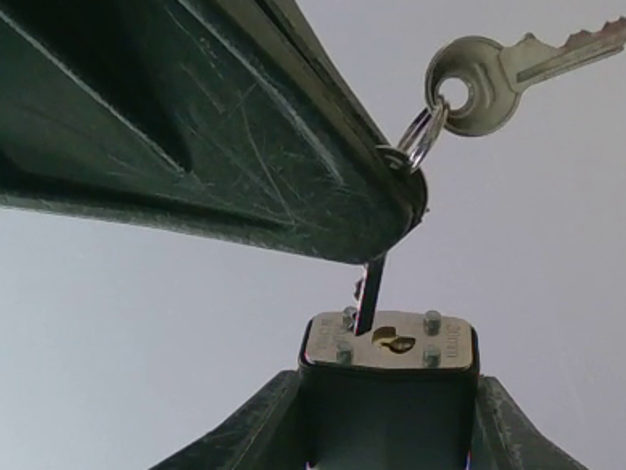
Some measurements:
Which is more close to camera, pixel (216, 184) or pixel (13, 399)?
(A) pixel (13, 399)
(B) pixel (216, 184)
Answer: B
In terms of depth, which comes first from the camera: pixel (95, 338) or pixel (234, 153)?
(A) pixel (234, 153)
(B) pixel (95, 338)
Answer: A
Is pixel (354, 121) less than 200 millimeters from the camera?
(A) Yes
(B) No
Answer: A
